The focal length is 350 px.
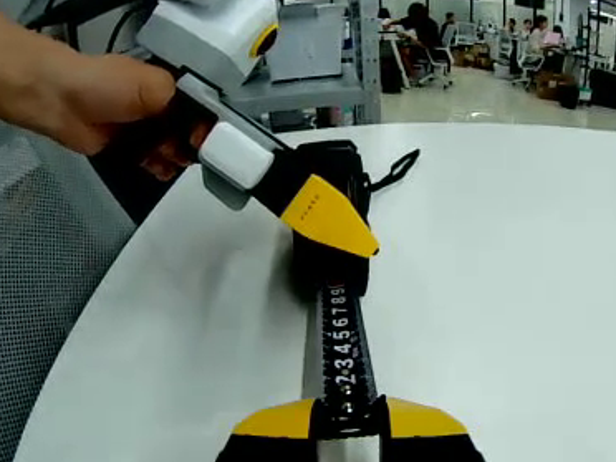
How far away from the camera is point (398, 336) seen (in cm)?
19.2

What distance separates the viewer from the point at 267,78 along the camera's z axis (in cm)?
122.9

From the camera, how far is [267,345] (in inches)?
7.89

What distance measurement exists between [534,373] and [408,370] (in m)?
0.072

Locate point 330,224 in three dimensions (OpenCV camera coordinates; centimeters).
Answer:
(1.2, -0.3, 18.4)

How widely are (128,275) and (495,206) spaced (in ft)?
1.109

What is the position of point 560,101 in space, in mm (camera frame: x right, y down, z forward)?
(3159, -1698, 3388)

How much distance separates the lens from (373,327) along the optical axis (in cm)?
20.1

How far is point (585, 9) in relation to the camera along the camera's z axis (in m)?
3.619

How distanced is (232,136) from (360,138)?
1.087 feet

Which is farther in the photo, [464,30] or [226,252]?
[464,30]

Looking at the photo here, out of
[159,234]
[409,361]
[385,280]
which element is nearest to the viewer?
[409,361]

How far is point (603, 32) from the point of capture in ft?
11.124

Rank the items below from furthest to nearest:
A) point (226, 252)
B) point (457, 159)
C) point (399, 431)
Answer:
point (457, 159), point (226, 252), point (399, 431)

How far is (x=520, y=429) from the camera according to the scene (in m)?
0.127

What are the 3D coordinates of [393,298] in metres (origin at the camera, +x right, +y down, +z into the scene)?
(0.055, 0.044, 0.218)

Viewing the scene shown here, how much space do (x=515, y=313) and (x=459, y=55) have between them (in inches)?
238.20

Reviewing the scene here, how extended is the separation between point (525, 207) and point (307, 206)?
0.228 metres

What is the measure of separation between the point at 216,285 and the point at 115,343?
0.291 ft

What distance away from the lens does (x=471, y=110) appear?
3.159 m

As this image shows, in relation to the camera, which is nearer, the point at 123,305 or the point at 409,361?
the point at 409,361

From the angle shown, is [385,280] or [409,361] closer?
[409,361]

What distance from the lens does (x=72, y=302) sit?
0.271 metres
